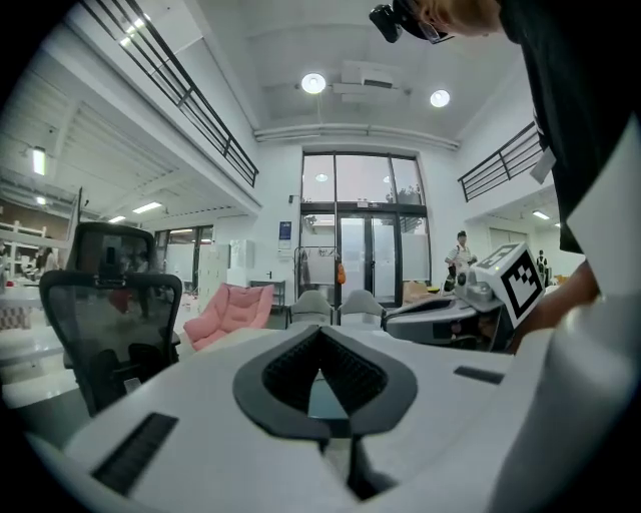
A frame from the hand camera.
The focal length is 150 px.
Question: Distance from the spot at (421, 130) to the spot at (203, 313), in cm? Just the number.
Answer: 636.6

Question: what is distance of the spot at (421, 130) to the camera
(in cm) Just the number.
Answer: 329.7

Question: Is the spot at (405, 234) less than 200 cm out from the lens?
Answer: nope

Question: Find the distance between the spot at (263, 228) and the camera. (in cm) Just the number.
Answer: 363.3

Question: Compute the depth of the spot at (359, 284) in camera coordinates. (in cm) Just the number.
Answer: 372.6

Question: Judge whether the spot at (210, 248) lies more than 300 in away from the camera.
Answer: nope

